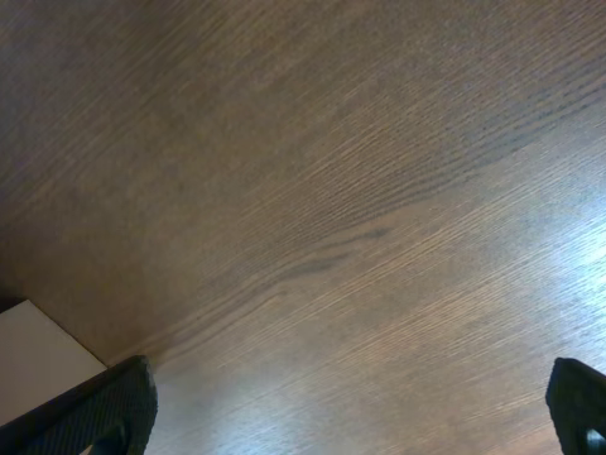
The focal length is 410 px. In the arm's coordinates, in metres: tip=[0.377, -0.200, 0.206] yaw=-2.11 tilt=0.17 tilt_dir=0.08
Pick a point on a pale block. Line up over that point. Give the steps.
Pale block: at (11, 360)
Going straight down, the gripper lands at: (386, 190)
Gap right in the image ≈ -0.287 m
Gap up in the image ≈ -0.132 m
Image right, in the arm's axes = (cos(yaw), sin(yaw)) = (cos(-2.11), sin(-2.11)) = (-0.513, -0.858)
Image up, in the arm's axes = (-sin(yaw), cos(yaw)) = (0.858, -0.513)
Move = gap right × image right + gap up × image up = -0.287 × (-0.513, -0.858) + (-0.132) × (0.858, -0.513) = (0.034, 0.314) m
Goal = tip + move = (0.377, -0.200) + (0.034, 0.314) = (0.411, 0.114) m
Distance to move = √(0.034² + 0.314²) = 0.316 m
Lined up before moving (within 0.02 m)? 0.316 ≥ 0.02, so no
